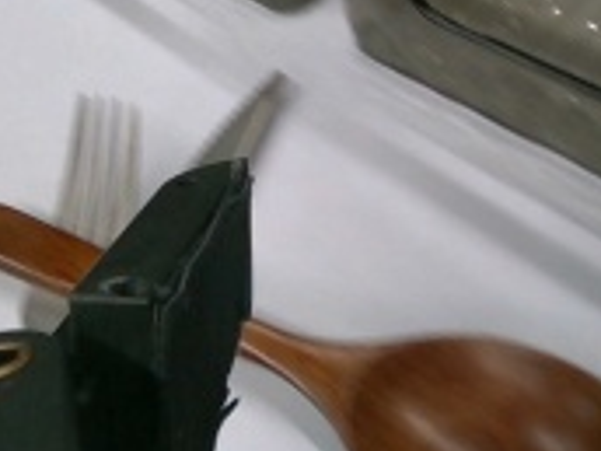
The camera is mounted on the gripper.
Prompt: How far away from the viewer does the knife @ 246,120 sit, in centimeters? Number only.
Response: 21.6

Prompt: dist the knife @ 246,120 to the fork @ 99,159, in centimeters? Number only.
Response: 4.6

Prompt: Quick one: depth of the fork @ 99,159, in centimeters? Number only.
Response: 22.8

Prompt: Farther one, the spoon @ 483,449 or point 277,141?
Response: point 277,141

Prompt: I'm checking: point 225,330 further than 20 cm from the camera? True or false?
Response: False

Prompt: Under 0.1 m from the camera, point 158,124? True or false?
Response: False

